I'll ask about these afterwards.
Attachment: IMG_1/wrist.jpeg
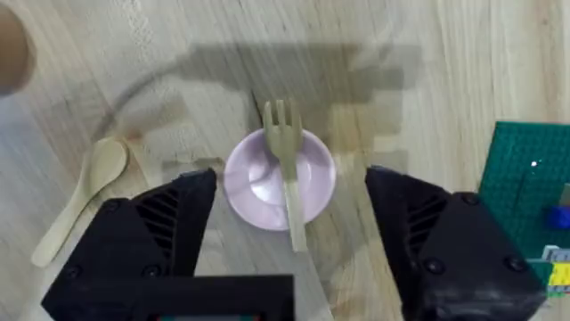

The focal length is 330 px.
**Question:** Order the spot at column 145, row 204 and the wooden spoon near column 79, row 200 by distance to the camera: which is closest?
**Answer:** Of the spot at column 145, row 204 and the wooden spoon near column 79, row 200, the camera is closer to the spot at column 145, row 204.

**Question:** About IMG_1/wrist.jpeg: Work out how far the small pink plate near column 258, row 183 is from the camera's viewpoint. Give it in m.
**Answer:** The small pink plate near column 258, row 183 has a depth from the camera of 0.236 meters.

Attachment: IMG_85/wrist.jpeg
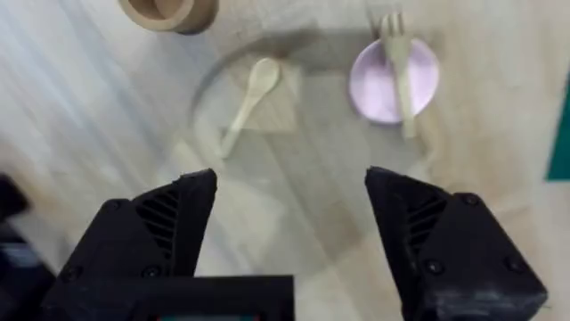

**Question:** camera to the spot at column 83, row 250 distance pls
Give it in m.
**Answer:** The distance between the camera and the spot at column 83, row 250 comes out to 0.120 meters.

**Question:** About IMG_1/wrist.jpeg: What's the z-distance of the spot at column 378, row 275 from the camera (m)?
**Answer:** The camera is separated from the spot at column 378, row 275 by 0.281 meters.

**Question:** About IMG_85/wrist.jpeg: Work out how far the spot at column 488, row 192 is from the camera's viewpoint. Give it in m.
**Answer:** The distance between the lens and the spot at column 488, row 192 is 0.348 meters.

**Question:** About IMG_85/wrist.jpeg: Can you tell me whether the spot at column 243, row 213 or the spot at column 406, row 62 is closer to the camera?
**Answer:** Between the spot at column 243, row 213 and the spot at column 406, row 62, the one closer to the camera is the spot at column 406, row 62.

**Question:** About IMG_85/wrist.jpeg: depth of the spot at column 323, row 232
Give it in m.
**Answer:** By my estimate, the spot at column 323, row 232 is 0.370 meters from the camera.

